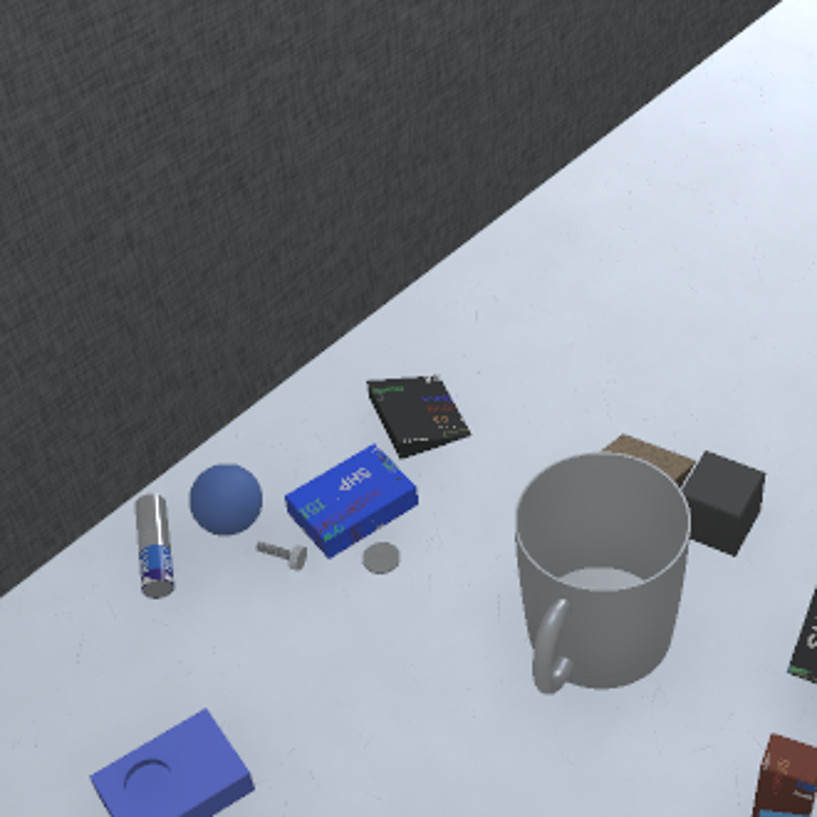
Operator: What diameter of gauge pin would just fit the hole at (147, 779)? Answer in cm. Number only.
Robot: 2.4
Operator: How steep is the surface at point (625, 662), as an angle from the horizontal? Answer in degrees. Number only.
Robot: 86
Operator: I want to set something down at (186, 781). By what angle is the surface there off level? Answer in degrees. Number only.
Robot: 0
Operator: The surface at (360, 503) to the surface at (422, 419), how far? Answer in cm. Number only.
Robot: 8.2
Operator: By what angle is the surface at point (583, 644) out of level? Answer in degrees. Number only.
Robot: 87
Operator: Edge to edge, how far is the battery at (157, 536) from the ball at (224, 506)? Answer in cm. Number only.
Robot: 1.7
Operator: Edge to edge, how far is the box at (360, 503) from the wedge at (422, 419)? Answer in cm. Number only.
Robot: 1.2
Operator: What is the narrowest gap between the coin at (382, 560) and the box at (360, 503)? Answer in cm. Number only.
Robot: 0.8
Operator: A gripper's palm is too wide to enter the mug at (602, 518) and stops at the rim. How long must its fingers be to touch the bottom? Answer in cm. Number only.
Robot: 9.6
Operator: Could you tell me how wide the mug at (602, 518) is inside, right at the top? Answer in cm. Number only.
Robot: 8.9
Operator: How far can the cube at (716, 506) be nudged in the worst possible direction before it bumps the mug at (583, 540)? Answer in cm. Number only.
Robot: 3.6
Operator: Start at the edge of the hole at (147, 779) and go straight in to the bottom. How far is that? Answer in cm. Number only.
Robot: 0.5
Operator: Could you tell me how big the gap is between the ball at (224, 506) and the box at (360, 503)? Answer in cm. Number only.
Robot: 1.3
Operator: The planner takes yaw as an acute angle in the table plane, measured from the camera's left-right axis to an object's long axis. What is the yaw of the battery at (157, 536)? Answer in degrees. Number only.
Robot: 80
